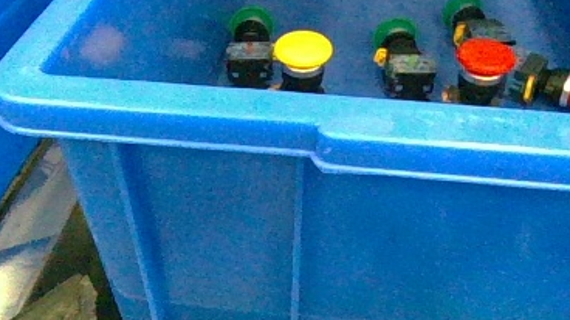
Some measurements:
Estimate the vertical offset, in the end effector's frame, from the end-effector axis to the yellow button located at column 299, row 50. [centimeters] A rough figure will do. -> down: 8 centimeters
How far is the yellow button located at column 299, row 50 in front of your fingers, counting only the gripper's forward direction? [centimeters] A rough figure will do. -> 35 centimeters
